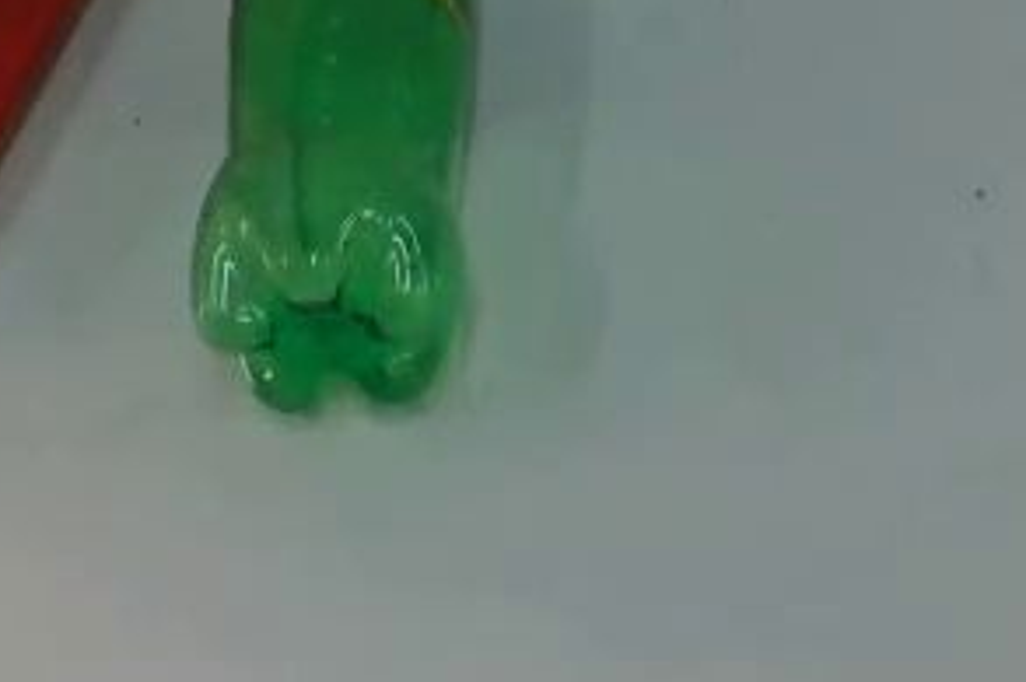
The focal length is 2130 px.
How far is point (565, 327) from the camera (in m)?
0.508
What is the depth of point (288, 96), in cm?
48.9
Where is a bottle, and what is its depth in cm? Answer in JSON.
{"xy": [330, 271], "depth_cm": 46.0}
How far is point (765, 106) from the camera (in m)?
0.553
